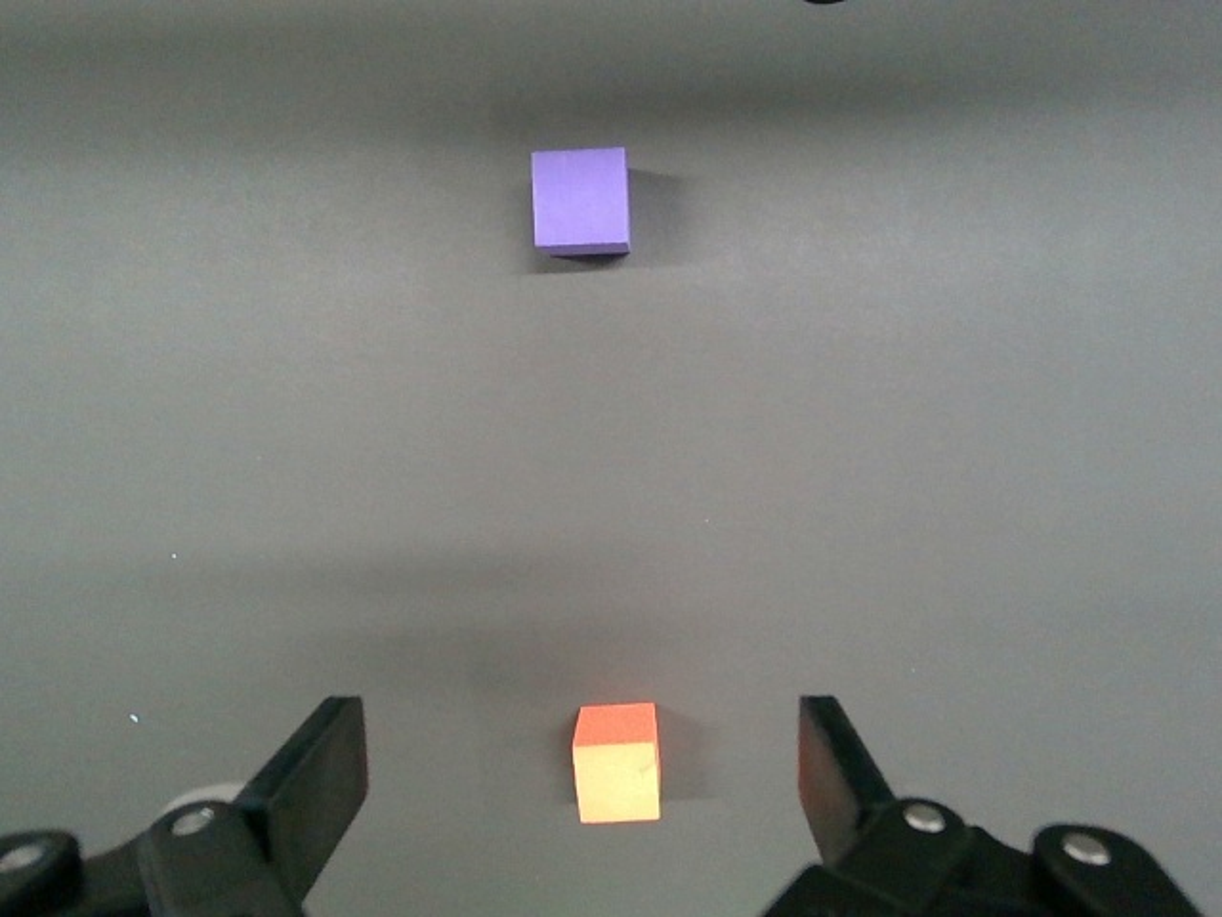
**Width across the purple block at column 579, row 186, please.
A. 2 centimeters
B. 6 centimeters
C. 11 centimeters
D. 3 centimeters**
B

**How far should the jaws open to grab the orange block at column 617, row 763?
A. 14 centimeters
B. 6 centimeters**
B

